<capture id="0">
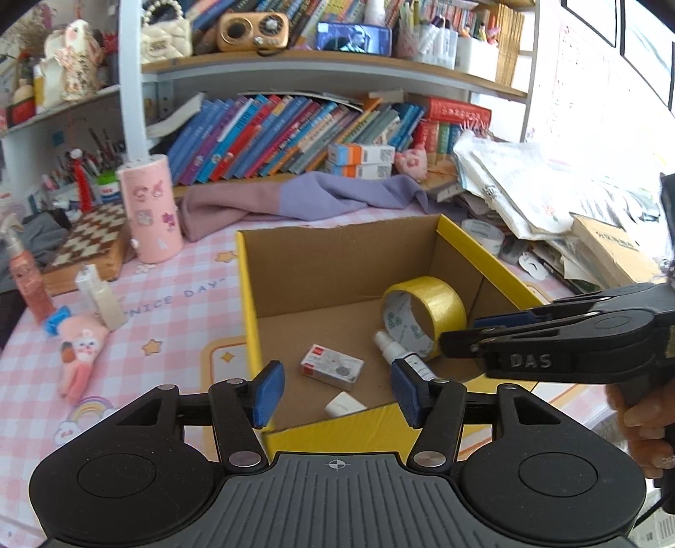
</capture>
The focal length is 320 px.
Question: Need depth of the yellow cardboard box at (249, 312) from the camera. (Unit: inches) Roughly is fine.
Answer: Approximately 8 inches.

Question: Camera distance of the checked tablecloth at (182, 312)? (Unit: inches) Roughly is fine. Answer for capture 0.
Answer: Somewhere near 14 inches.

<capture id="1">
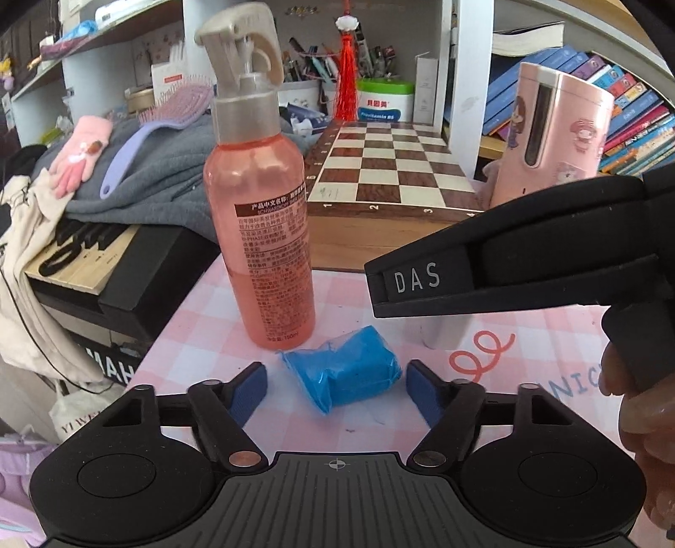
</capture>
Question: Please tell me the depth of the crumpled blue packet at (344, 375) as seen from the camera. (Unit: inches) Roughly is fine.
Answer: 6 inches.

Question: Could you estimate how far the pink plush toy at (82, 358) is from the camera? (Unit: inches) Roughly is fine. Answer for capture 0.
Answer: It's about 10 inches away.

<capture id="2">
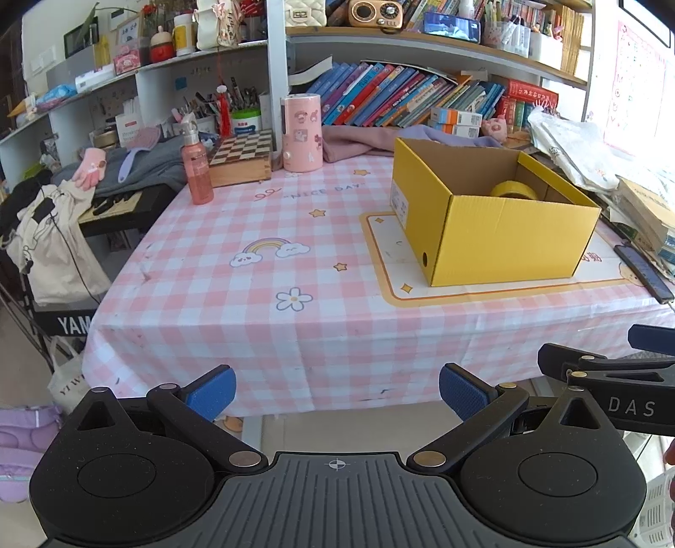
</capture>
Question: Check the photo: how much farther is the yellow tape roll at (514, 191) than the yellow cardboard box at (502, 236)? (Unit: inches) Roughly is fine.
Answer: About 3 inches.

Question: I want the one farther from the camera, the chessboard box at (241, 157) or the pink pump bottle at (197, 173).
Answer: The chessboard box is further.

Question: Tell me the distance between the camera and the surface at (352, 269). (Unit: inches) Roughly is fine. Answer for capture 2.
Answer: Maybe 15 inches.

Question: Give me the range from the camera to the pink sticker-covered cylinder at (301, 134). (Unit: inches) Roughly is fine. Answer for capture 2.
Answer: It's about 22 inches away.

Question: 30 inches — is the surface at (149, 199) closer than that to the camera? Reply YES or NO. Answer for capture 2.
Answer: YES

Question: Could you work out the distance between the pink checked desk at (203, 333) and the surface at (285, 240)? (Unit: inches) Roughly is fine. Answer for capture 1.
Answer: That's roughly 4 inches.

